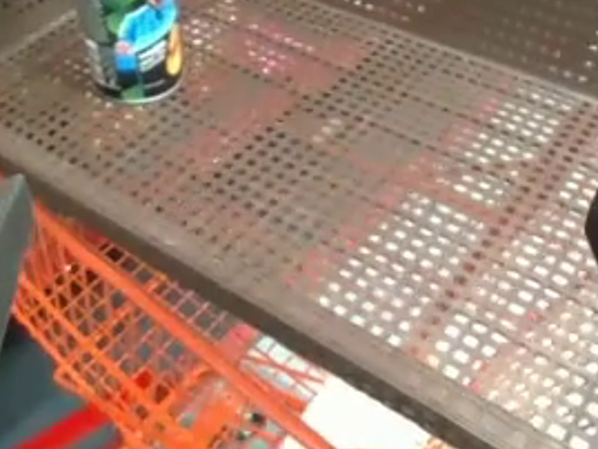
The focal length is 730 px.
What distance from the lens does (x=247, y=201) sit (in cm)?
45.3

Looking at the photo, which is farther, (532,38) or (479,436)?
(532,38)

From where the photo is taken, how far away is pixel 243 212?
447 mm

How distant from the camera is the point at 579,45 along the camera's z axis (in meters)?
0.510

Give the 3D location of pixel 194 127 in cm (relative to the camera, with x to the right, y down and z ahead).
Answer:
(-7.3, -6.7, 50.0)

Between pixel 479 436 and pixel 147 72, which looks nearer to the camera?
pixel 479 436

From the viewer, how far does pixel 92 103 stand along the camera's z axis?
0.515m

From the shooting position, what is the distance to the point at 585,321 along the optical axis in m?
0.386

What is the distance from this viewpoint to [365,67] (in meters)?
0.547

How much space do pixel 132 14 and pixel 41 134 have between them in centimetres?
10.4

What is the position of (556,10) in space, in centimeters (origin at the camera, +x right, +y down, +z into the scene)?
(17.7, -14.8, 50.7)

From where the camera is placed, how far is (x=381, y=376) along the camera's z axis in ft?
0.946

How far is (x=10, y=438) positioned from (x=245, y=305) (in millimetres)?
838

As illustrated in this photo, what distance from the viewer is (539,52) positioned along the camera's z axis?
52.9 cm

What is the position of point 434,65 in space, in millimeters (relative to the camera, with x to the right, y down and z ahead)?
(101, -119, 550)

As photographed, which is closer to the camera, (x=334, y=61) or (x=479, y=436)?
(x=479, y=436)

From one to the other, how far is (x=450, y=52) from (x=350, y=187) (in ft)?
0.553

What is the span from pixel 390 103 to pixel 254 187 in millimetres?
126

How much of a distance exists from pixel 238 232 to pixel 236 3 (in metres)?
0.256

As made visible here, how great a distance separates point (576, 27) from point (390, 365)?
0.326 m

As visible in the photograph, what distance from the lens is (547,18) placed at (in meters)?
0.513
